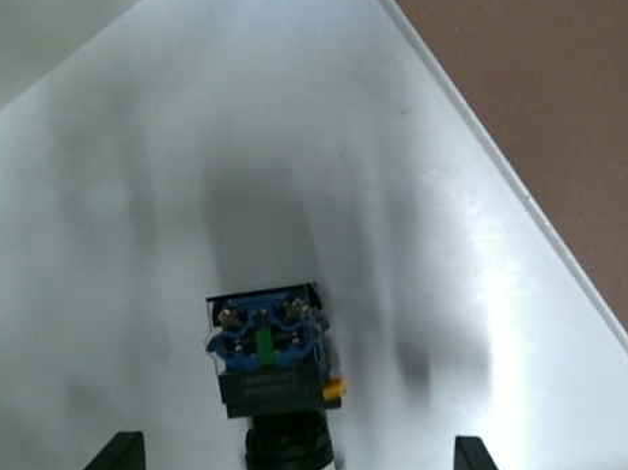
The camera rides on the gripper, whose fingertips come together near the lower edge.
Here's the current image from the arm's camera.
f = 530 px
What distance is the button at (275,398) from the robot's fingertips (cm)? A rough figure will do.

Approximately 2cm

